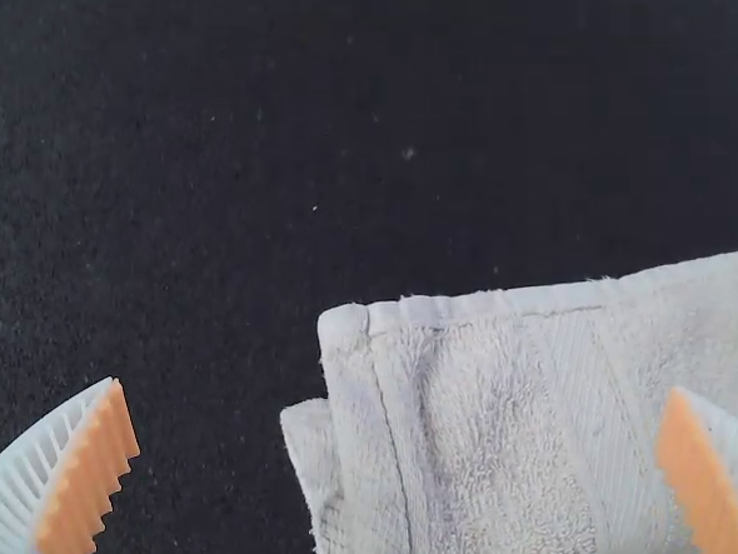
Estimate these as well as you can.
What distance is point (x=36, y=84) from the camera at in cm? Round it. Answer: 21 centimetres
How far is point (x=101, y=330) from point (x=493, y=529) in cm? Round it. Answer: 12 centimetres
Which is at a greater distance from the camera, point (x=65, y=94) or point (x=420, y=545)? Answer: Point (x=65, y=94)
